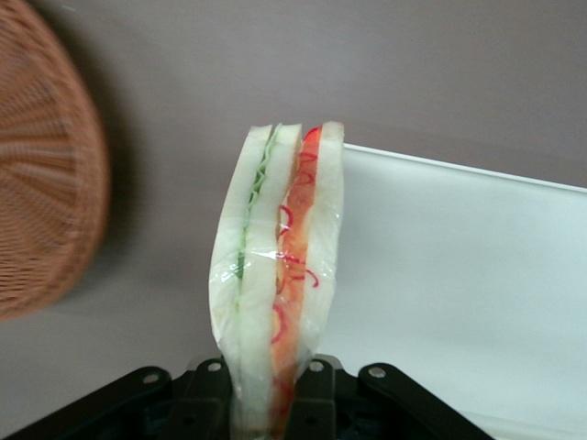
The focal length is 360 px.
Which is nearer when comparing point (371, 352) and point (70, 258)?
point (70, 258)

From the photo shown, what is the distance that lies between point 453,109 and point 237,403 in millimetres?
272

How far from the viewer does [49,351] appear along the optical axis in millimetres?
381

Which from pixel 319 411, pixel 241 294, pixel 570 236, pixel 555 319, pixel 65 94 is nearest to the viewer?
pixel 319 411

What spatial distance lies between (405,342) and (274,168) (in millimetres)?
264

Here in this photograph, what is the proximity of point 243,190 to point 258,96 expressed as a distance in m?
0.164

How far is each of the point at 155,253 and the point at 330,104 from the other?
0.211 meters

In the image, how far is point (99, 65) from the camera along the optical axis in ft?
0.954

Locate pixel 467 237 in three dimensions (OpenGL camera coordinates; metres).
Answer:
(0.152, -0.012, -0.314)

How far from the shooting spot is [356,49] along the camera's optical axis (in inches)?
10.92

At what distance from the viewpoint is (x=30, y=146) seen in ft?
0.983

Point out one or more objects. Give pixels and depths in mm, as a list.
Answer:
- tray (459,293): 330 mm
- basket (46,165): 303 mm
- sandwich (275,275): 130 mm

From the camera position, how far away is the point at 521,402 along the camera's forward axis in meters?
0.361

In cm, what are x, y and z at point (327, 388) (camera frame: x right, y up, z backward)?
(0.9, -4.8, -10.5)

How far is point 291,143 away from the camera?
16.8 cm

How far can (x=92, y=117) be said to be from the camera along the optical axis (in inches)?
9.72

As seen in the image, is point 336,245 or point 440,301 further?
point 440,301

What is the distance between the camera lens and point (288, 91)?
289mm
